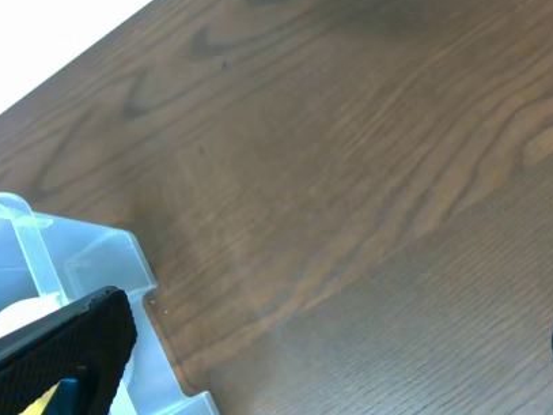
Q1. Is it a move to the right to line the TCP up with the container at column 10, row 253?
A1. no

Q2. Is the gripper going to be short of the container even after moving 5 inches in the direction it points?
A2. yes

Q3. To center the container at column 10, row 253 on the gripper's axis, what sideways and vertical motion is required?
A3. 10.7 inches to the left, 5.6 inches down

